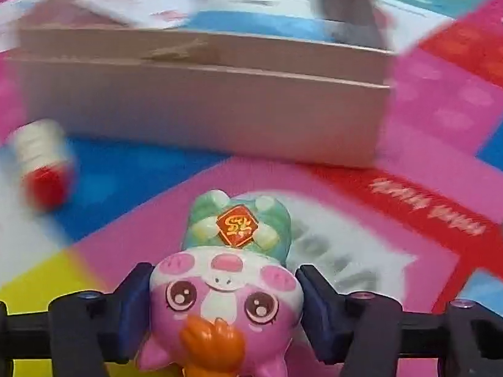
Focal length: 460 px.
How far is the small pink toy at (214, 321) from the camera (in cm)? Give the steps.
Actual size ≈ 3.6 cm
Edge pixels: (151, 311), (292, 334)
Size in the image = √((292 - 151)² + (334 - 311)²) = 143 px
Distance = focal length · actual size / size in the image = 460 · 3.6 / 143 = 11.6 cm
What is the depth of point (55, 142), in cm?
20.7
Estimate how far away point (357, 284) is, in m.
0.169
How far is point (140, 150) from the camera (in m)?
0.237
